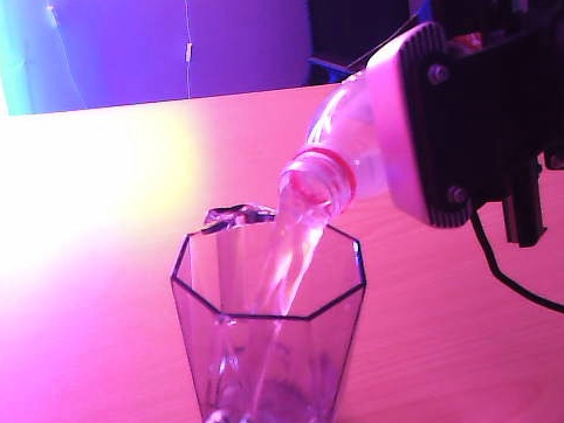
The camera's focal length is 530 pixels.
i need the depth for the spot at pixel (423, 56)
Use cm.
19.8 centimetres, roughly.
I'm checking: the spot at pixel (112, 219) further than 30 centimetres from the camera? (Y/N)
Y
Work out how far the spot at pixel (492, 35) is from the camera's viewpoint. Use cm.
Its depth is about 23.4 centimetres.
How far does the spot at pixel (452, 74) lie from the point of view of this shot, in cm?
Looks like 20.0 centimetres.
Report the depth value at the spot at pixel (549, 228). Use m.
It's about 0.453 metres away.
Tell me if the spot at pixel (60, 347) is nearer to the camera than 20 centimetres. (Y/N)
N
